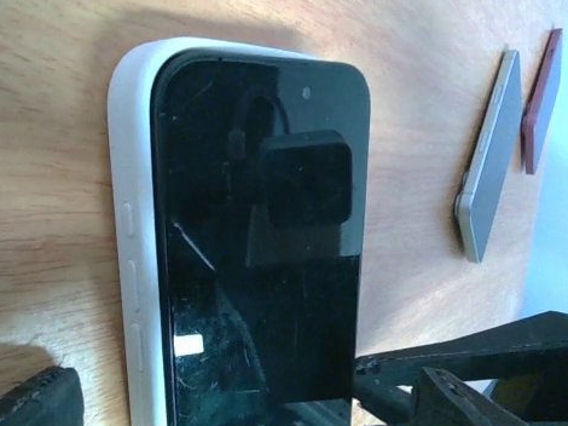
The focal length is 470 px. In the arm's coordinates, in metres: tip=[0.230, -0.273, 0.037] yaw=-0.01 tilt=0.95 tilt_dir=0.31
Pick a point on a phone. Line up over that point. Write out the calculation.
Phone: pixel (239, 139)
Where the gripper would land: (193, 373)
Error right in the image ≈ 0.011 m
Error up in the image ≈ 0.050 m
Image right, in the arm's axes = (cos(yaw), sin(yaw)) = (cos(-0.01), sin(-0.01)) = (1.000, -0.010)
Image up, in the arm's axes = (-sin(yaw), cos(yaw)) = (0.010, 1.000)
Move = error right · image right + error up · image up = 0.011 · (1.000, -0.010) + 0.050 · (0.010, 1.000) = (0.011, 0.050) m
New position = tip + move = (0.230, -0.273) + (0.011, 0.050) = (0.241, -0.223) m
Distance to move = √(0.011² + 0.050²) = 0.051 m
Lined up before the move (within 0.02 m)? 0.051 ≥ 0.02, so no
